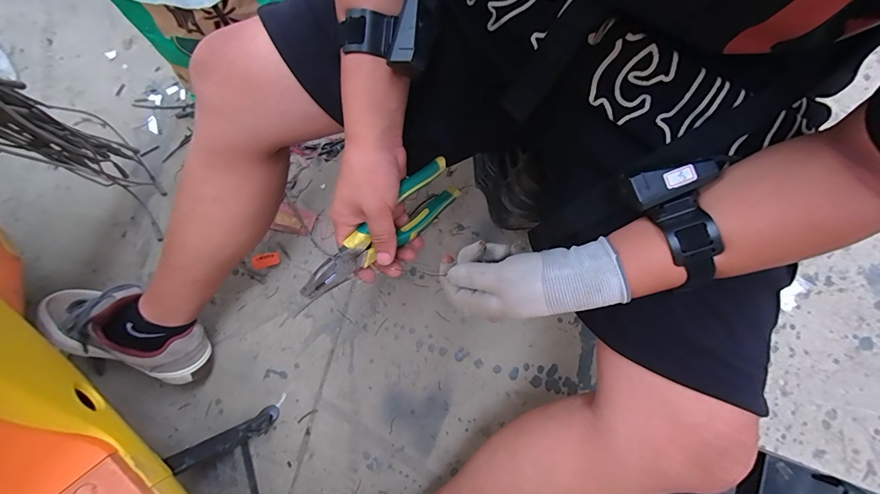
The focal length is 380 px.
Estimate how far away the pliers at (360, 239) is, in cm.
40.3
